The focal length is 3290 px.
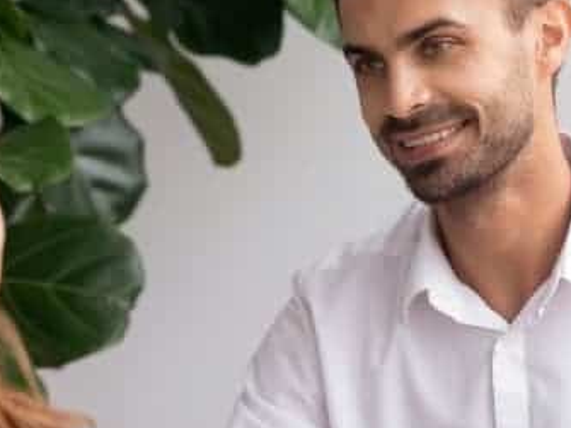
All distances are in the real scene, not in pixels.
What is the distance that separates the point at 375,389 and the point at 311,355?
92 mm

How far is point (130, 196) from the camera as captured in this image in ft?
14.7

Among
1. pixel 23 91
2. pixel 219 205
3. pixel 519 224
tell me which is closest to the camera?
pixel 519 224

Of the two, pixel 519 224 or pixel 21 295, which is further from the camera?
pixel 21 295

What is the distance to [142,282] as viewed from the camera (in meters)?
4.11

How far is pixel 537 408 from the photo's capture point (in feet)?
10.6

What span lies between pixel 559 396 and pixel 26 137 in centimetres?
104

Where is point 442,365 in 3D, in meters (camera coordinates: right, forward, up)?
(0.16, 3.29, -0.15)

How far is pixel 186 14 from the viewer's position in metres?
4.62

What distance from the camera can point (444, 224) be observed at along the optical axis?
10.9 ft

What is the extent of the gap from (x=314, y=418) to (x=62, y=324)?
79 cm

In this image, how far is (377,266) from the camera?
11.2 feet

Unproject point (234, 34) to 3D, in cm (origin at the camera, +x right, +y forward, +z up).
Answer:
(-7, 460, 25)

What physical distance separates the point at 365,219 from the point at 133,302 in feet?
3.42

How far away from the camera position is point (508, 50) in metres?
3.27

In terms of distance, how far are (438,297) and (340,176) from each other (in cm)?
180

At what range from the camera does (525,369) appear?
3233 mm

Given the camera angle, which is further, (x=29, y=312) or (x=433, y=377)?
(x=29, y=312)

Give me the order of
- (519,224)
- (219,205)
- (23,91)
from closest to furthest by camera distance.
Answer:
(519,224) < (23,91) < (219,205)

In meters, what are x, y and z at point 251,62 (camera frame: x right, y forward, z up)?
(-0.05, 4.62, 0.21)

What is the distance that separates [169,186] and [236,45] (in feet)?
1.86

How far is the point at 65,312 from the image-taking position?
13.4ft

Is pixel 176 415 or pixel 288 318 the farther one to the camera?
pixel 176 415
